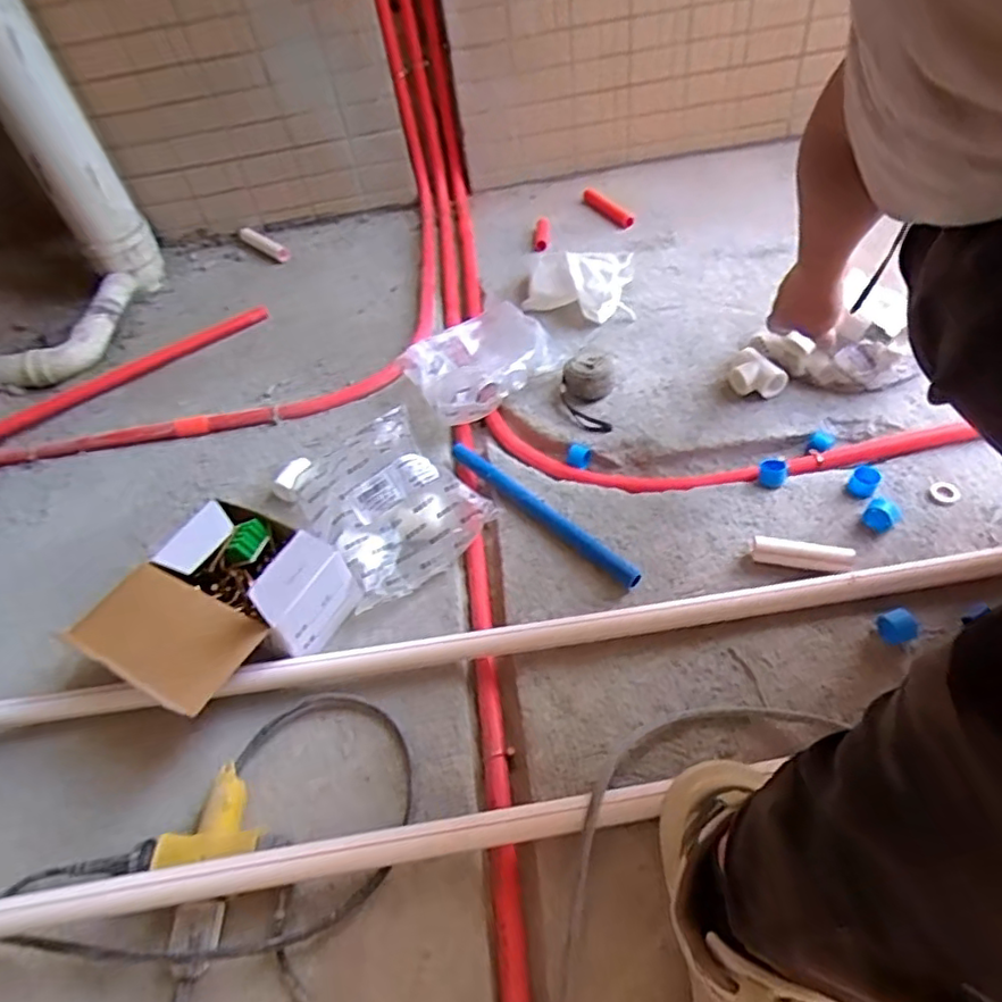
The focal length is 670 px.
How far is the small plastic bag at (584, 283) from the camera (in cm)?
99.6
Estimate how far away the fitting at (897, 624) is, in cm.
60.6
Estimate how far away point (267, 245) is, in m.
1.19
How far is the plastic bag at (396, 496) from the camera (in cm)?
74.8
